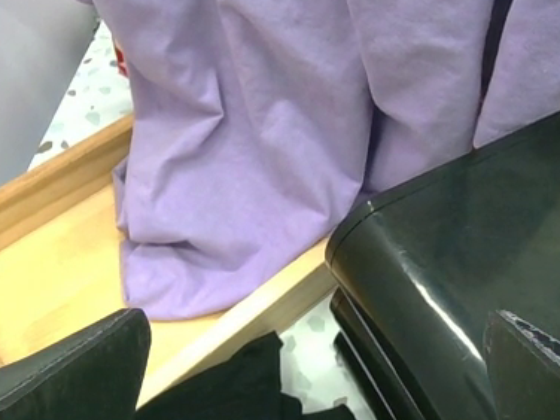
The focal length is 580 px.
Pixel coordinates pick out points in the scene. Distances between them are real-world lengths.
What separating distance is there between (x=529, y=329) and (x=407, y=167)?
0.270m

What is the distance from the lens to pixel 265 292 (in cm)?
41.1

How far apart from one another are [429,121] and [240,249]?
0.629 feet

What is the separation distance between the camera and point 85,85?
643mm

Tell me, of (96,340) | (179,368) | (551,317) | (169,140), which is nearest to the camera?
(96,340)

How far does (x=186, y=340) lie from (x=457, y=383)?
10.01 inches

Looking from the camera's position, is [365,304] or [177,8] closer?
[365,304]

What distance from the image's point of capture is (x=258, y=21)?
0.360 metres

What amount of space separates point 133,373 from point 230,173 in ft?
1.078

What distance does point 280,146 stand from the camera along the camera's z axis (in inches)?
16.51

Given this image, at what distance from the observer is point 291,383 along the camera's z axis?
423mm

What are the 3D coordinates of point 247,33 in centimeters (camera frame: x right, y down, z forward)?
(-1.9, -11.2, 37.6)

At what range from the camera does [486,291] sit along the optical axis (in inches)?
9.77

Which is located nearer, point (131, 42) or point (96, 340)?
point (96, 340)

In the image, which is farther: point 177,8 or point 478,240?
point 177,8

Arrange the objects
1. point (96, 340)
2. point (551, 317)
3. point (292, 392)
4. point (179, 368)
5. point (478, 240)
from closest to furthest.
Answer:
1. point (96, 340)
2. point (551, 317)
3. point (478, 240)
4. point (179, 368)
5. point (292, 392)

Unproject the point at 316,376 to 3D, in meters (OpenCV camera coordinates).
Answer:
(0.027, 0.122, 0.423)

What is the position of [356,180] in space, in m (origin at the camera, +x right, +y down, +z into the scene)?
(0.056, -0.021, 0.421)

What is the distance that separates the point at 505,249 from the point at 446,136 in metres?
0.099

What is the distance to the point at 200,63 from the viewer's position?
434 mm

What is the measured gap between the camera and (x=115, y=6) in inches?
16.20

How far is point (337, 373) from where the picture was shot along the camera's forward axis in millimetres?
423

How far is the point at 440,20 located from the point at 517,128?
7.4 centimetres
